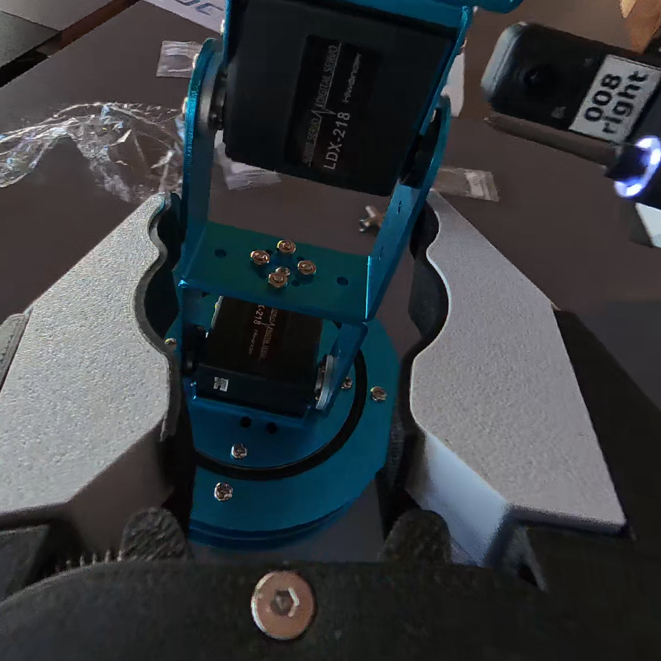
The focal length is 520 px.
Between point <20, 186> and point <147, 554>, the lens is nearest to point <147, 554>.
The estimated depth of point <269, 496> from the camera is 189 mm.
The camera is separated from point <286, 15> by 87 mm.
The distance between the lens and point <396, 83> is 96 mm.
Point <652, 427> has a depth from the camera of 78 mm.
